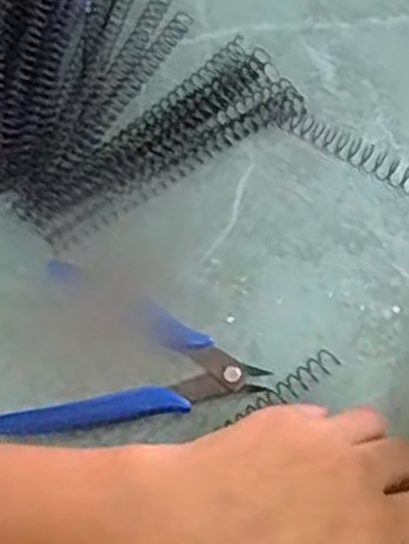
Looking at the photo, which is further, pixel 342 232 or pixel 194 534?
pixel 342 232

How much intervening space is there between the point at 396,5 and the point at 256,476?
1.097 ft

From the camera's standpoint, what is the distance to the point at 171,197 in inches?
18.01

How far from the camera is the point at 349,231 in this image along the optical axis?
0.444 meters

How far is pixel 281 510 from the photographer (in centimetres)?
29.0

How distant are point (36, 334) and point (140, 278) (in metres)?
0.060

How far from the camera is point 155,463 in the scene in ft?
0.992

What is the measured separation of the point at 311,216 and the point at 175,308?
0.294 ft

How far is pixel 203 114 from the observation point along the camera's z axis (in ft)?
1.551

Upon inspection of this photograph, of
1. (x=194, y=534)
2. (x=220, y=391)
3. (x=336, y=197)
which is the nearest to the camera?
(x=194, y=534)

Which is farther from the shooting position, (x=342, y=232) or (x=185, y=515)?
(x=342, y=232)

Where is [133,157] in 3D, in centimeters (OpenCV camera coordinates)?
(-3.9, -6.3, 46.0)

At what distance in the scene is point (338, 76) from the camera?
48.7 centimetres

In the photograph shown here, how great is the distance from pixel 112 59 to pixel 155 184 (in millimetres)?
88

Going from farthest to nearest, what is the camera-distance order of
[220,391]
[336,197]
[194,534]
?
[336,197] → [220,391] → [194,534]

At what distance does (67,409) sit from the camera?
1.330 ft

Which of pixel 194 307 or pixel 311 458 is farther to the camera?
pixel 194 307

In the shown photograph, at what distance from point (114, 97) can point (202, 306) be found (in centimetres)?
13.9

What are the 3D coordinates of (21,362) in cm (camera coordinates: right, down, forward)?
(-9.1, 4.4, 42.9)

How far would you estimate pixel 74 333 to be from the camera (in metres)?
0.433

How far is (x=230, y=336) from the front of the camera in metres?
0.423

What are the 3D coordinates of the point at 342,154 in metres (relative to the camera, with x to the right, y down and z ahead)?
(0.078, -0.067, 0.464)

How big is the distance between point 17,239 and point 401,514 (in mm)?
249
